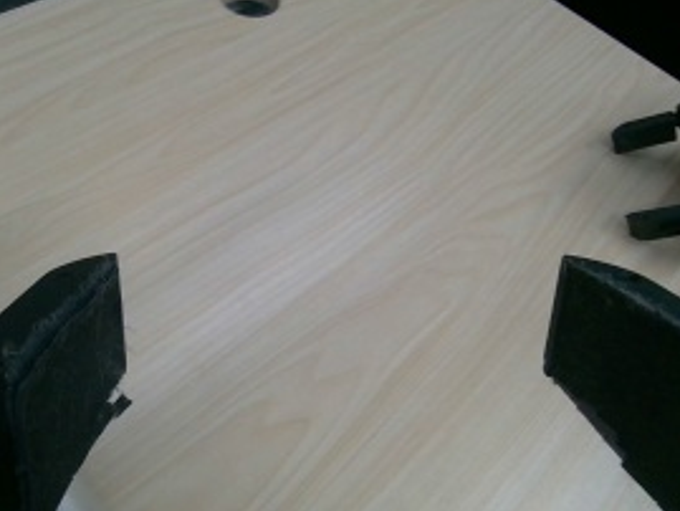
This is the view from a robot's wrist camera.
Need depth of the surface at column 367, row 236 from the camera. 34.9 cm
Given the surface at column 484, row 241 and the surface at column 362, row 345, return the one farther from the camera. the surface at column 484, row 241
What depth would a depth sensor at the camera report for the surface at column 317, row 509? 26.2 cm
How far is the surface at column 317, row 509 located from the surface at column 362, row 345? 8.9 cm
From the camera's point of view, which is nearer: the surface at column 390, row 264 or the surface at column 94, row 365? the surface at column 94, row 365
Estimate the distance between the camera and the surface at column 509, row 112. 44.2 cm
